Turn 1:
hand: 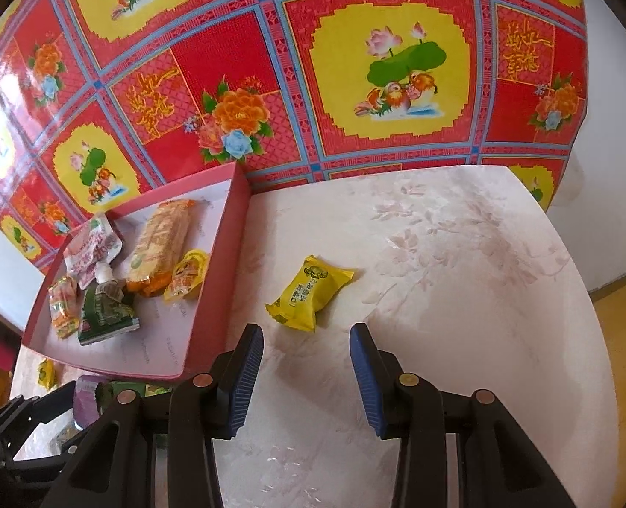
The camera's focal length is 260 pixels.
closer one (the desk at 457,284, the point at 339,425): the point at 339,425
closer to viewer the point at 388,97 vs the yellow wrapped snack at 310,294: the yellow wrapped snack at 310,294
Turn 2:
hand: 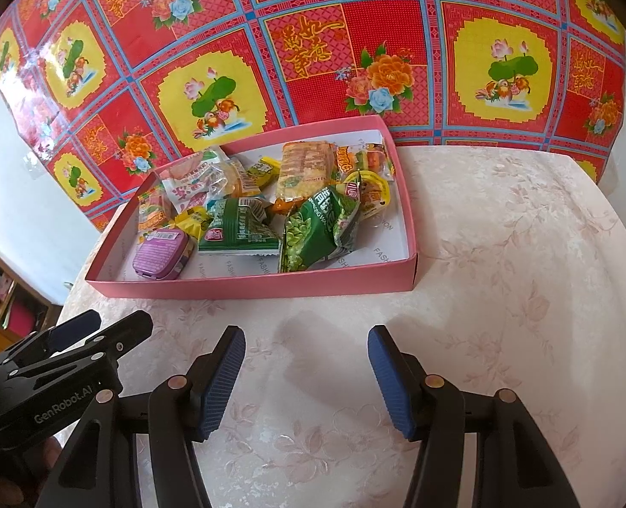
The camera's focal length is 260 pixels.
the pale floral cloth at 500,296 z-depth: 12.2 centimeters
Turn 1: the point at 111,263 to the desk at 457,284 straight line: 29.3 centimeters
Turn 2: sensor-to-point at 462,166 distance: 19.6 centimeters
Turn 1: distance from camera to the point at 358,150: 19.5 centimeters
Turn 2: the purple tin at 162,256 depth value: 18.3 centimeters
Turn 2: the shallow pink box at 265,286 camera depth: 14.2 centimeters
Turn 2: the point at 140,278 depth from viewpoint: 20.1 centimeters
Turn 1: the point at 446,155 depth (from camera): 19.3 centimeters
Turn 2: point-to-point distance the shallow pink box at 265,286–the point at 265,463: 9.6 centimeters
